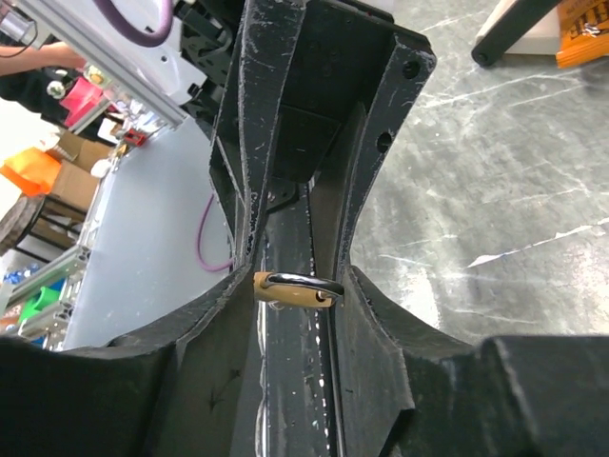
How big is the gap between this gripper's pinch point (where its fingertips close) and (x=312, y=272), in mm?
243

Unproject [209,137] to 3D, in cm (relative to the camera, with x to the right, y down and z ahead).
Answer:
(-12.3, -10.7, 45.1)

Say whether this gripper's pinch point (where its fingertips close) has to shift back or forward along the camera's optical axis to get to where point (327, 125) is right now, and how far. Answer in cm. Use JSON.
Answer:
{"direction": "forward", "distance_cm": 4.4}

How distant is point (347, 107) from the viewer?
0.185m

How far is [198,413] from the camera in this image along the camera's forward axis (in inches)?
3.04

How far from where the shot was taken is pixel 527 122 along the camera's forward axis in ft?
1.088

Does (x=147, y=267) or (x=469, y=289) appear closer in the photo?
(x=469, y=289)

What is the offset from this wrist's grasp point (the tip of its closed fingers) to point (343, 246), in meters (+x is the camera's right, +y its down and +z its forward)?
(0.020, -0.009, 0.023)

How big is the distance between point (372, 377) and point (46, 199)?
7.608 feet

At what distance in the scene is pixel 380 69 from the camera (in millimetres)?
163

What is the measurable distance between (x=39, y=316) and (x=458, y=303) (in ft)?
2.410

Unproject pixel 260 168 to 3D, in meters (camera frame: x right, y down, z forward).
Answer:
(-0.022, -0.024, 0.159)

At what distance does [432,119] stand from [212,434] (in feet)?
1.250

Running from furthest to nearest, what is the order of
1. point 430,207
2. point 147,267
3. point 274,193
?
point 147,267 > point 274,193 > point 430,207

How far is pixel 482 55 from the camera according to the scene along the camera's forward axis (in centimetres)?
37.4

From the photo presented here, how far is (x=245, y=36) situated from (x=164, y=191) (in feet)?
1.898

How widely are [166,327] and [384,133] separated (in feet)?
0.418

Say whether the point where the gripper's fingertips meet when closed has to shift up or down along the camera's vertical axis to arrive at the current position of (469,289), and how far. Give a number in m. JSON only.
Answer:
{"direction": "down", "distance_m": 0.031}

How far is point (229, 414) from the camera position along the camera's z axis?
106 mm

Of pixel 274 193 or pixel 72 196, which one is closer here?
pixel 274 193

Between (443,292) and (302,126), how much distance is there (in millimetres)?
189

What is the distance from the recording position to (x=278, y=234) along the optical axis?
0.446 meters

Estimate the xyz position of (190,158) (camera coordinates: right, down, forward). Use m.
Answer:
(-0.216, -0.122, 0.670)

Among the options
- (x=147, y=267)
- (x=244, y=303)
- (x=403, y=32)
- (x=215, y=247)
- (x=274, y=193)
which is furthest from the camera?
(x=147, y=267)

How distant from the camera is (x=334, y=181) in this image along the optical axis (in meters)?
0.186

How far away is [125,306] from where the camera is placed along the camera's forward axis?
1.857 feet

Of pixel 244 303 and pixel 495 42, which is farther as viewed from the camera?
pixel 495 42
